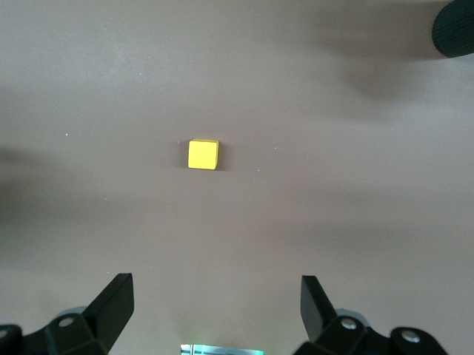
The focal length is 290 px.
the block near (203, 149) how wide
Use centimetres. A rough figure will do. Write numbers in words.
Five centimetres
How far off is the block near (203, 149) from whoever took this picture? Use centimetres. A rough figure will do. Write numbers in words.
Fifty-two centimetres
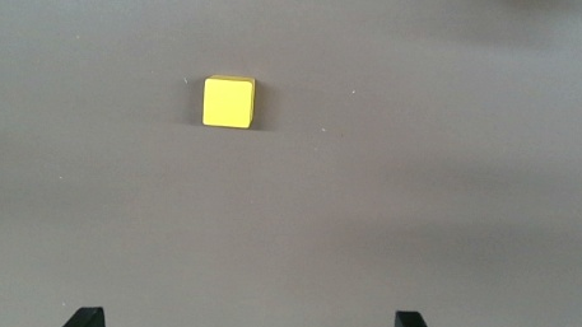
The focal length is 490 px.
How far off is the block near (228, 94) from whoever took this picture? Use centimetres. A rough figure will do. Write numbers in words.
Fifty-two centimetres
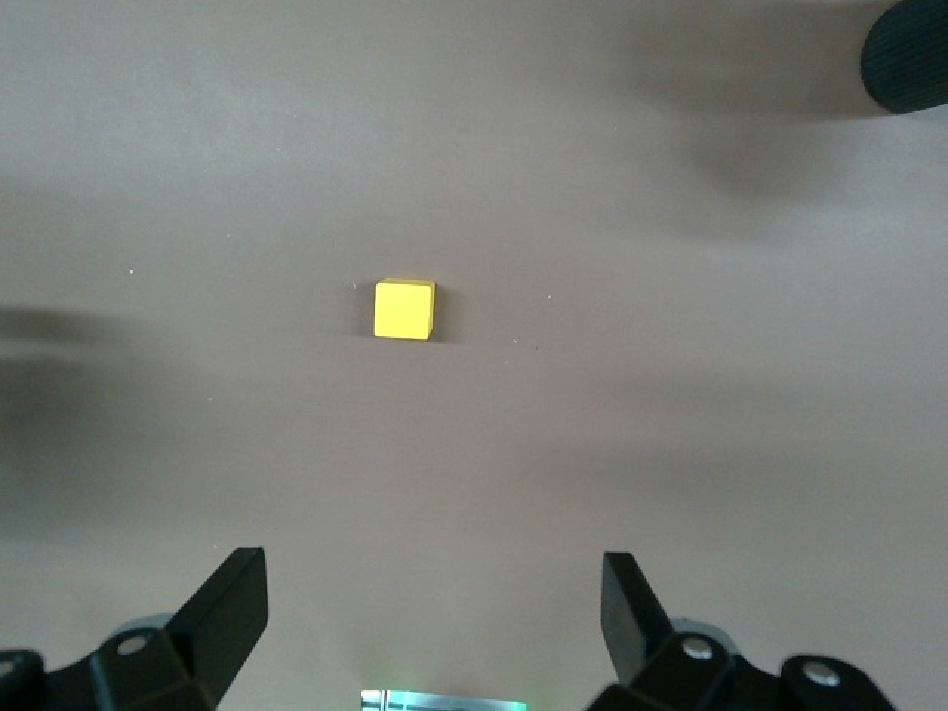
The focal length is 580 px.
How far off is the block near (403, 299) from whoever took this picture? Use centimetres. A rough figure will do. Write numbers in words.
Fifty-two centimetres
